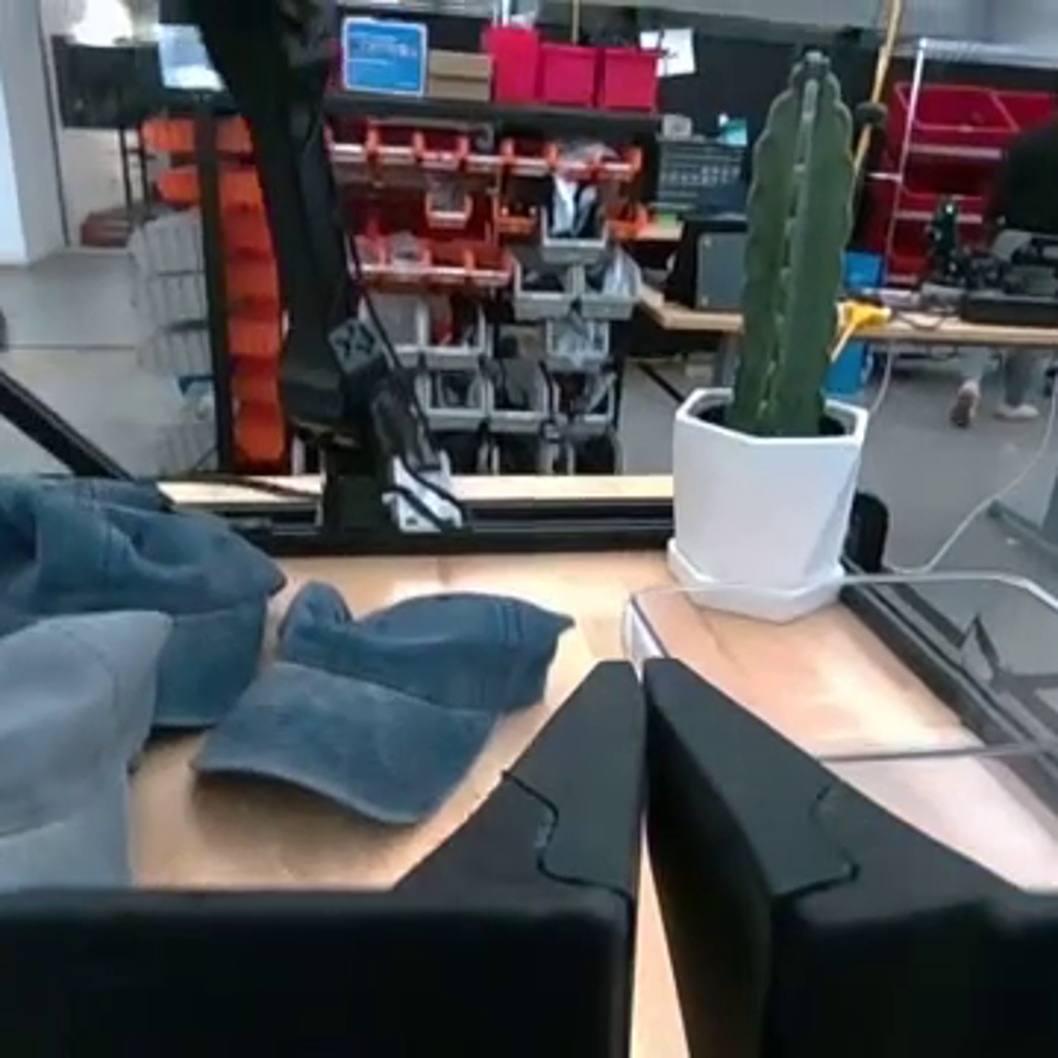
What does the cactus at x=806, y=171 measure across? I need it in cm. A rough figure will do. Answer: The physical width of the cactus at x=806, y=171 comes out to 6 cm.
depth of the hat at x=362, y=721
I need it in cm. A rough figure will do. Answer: Seen from the camera, the hat at x=362, y=721 lies at a depth of 49 cm.
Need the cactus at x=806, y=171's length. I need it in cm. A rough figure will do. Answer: Lengthwise, the cactus at x=806, y=171 comes in at around 24 cm.
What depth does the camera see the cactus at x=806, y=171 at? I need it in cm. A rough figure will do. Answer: Along the camera's viewing axis, the cactus at x=806, y=171 is 60 cm out.
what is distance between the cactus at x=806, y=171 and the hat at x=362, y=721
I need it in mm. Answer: Measured in 3D, the distance from the cactus at x=806, y=171 to the hat at x=362, y=721 is 434 mm.
